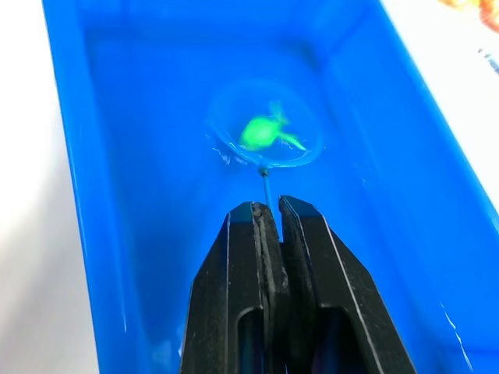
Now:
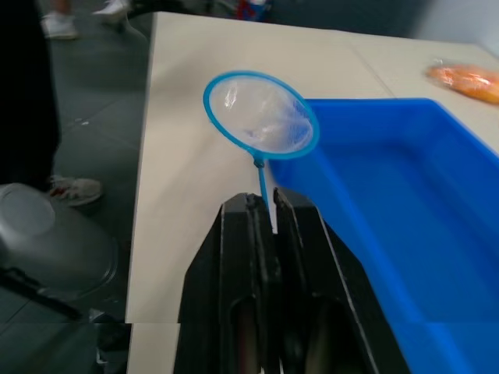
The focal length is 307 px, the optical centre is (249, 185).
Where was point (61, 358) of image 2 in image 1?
out of view
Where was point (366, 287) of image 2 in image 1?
on the gripper
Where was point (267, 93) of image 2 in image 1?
out of view
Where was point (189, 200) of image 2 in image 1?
out of view
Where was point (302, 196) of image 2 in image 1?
on the gripper
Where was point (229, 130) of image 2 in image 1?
moved
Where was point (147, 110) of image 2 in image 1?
out of view
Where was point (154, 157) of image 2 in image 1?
out of view
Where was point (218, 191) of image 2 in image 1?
out of view
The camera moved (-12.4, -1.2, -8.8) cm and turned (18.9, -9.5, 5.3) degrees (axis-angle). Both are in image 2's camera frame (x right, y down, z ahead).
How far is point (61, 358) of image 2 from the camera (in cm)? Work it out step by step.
Match in image 1: out of view, so can't triangulate
Depth by eye: about 76.7 cm
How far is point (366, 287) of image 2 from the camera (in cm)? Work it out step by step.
Match in image 1: it moves with the camera, so can't triangulate
Depth by eye: about 6.1 cm
